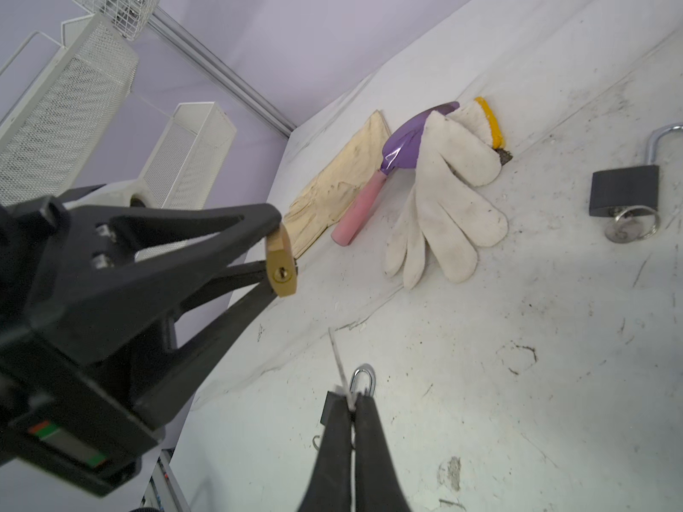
Input: Give the depth of the padlock seen at column 281, row 261 relative to the camera. Reply in plain English.
Output: Around 0.121 metres.
Input: Give the depth of the surface at column 271, row 448 relative to the camera. Reply in plain English.
Output: Around 0.344 metres.
Input: Give the depth of the surface at column 208, row 362 relative to the camera. Reply in plain English.
Output: Around 0.117 metres.
Input: Give the depth of the surface at column 384, row 276 relative to the camera. Reply in plain English.
Output: Around 0.313 metres.
Input: Give the depth of the surface at column 105, row 283 relative to the camera. Reply in plain English.
Output: Around 0.084 metres.
